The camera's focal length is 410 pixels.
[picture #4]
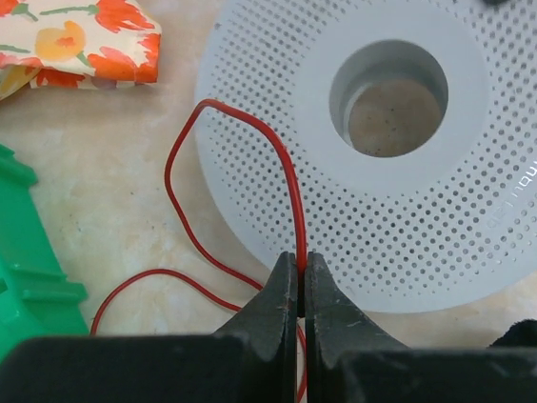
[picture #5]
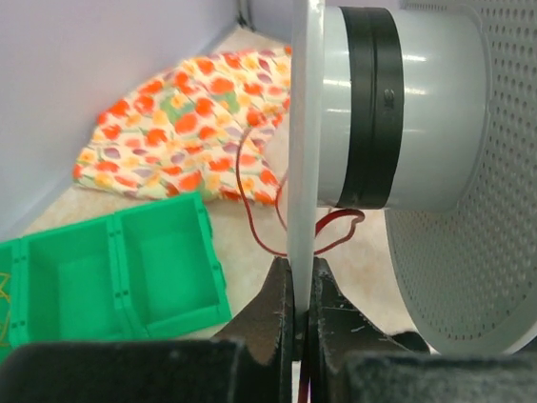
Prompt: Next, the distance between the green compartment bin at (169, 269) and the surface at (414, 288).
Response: 19.4 inches.

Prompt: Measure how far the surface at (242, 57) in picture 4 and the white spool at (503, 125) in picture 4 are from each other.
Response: 5.2 inches.

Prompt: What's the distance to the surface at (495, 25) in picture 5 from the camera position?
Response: 4.9 inches.

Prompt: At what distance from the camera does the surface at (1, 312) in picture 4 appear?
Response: 7.7 inches.

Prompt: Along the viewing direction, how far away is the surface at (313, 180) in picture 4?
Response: 7.8 inches.

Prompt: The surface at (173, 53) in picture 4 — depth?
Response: 12.4 inches.

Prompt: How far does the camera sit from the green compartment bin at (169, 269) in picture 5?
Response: 24.3 inches.

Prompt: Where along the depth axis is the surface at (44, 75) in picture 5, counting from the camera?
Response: 25.1 inches.

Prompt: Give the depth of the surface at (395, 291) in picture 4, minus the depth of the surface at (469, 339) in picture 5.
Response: 2.1 inches.

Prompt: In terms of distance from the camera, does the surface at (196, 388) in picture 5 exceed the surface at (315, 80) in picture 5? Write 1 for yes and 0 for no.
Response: 0

